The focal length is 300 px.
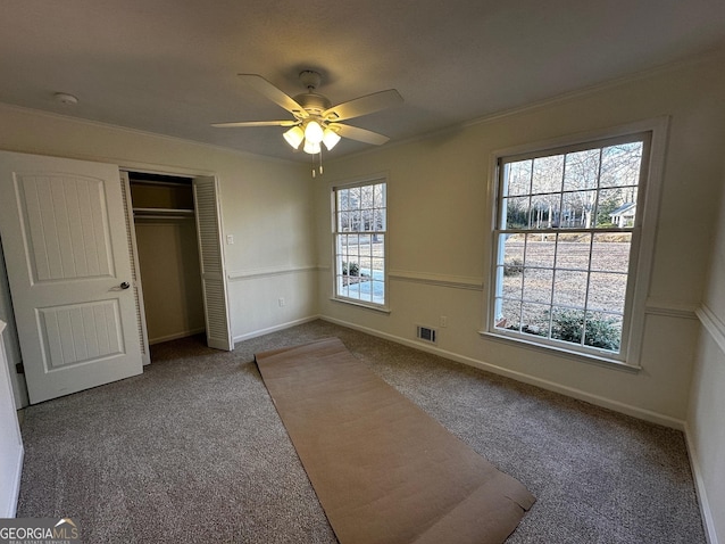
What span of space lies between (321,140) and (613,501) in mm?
2535

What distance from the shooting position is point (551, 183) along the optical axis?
2413 millimetres

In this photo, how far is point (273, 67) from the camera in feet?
5.96

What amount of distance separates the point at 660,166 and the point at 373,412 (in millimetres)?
2569

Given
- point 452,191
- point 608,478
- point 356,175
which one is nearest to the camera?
point 608,478

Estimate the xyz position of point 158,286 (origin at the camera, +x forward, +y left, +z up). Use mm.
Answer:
(3781, 2619, -183)

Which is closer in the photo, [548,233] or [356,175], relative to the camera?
[548,233]

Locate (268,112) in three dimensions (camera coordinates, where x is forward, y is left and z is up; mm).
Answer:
(2421, 772, 1310)

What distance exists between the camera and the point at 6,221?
223 centimetres

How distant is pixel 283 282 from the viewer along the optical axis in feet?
13.9

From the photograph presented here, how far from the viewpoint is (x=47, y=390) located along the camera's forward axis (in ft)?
7.98

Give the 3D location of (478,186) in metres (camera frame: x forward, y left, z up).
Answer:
(2.76, -1.09, 0.80)

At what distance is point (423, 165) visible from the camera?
313 centimetres

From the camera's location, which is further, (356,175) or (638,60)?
(356,175)

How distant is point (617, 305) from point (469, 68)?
199 cm

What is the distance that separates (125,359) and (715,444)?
420 cm

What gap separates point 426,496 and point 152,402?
223 centimetres

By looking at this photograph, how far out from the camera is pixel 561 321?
2.48 meters

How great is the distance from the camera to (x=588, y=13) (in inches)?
54.4

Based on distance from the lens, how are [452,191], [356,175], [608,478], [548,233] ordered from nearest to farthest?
[608,478]
[548,233]
[452,191]
[356,175]

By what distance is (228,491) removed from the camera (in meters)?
1.57

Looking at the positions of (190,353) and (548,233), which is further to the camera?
(190,353)

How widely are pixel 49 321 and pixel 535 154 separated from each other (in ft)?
14.0
